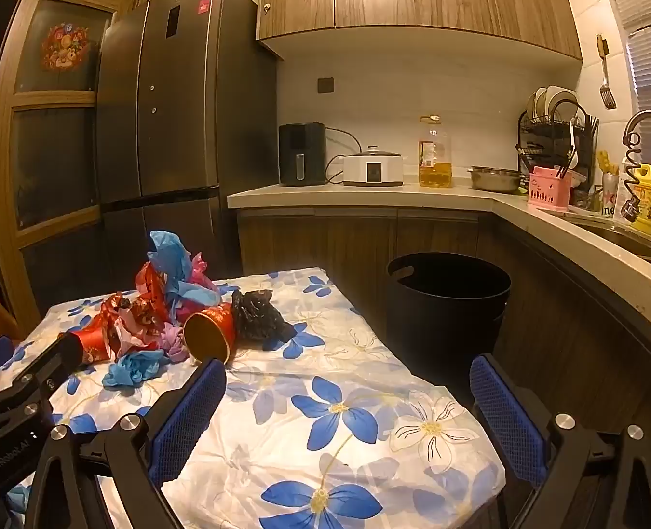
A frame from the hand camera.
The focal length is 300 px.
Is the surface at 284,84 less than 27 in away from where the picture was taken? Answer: No.
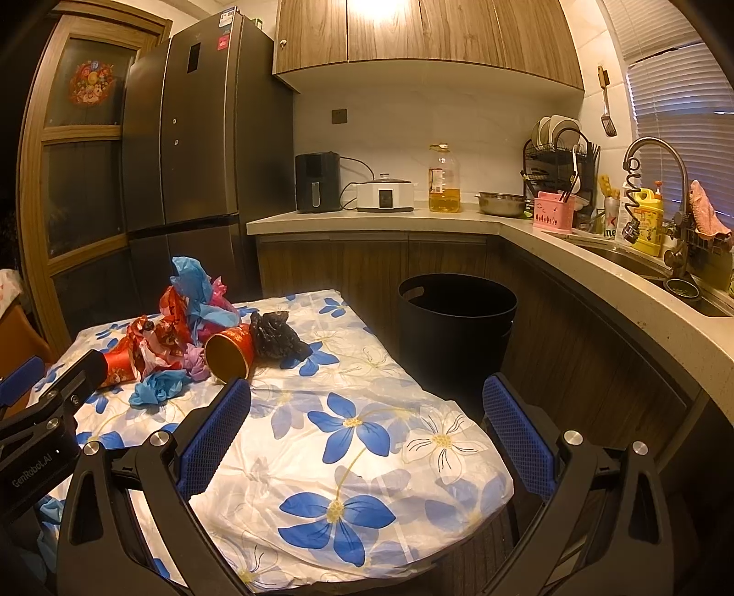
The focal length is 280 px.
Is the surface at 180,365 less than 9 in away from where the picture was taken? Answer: No.
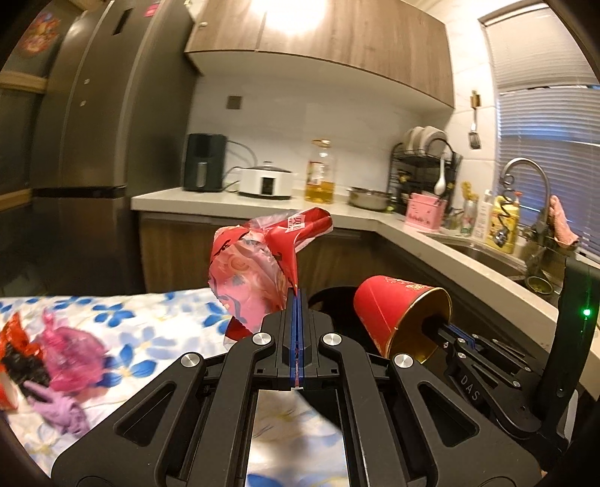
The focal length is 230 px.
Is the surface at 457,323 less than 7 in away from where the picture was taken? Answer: No.
